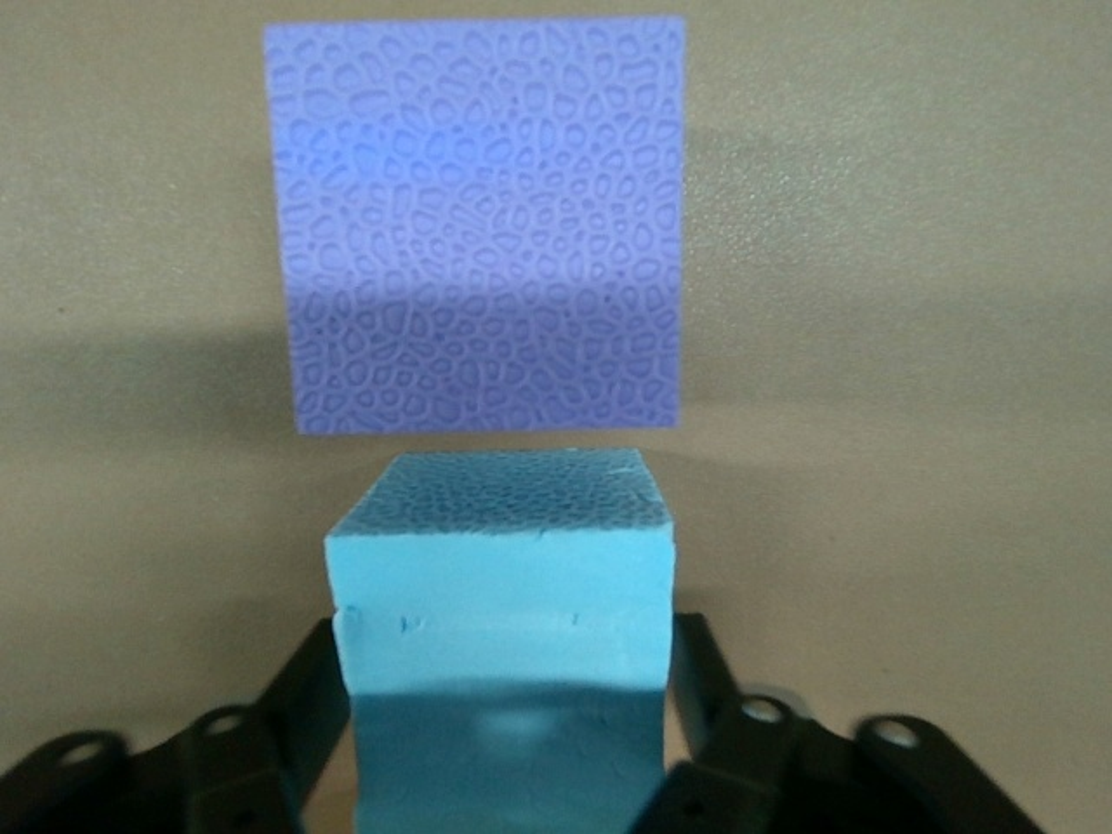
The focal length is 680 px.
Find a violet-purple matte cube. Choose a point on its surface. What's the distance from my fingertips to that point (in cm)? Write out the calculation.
Where the fingertips would meet: pixel (516, 664), depth ≈ 16.4 cm
Violet-purple matte cube: pixel (473, 228), depth ≈ 9.0 cm
Forward = object depth - fingertip depth = 9.0 - 16.4 = -7.4 cm
Right of the fingertips ≈ -0.1 cm
Down from the fingertips ≈ -8.5 cm
Distance = √(forward² + right² + down²) = √((-7.4)² + (-0.1)² + (-8.5)²) = 11.3 cm
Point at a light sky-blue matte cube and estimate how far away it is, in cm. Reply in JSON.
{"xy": [501, 593], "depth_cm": 11.6}
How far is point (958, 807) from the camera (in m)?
0.092
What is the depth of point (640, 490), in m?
0.131
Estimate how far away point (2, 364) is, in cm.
15.4
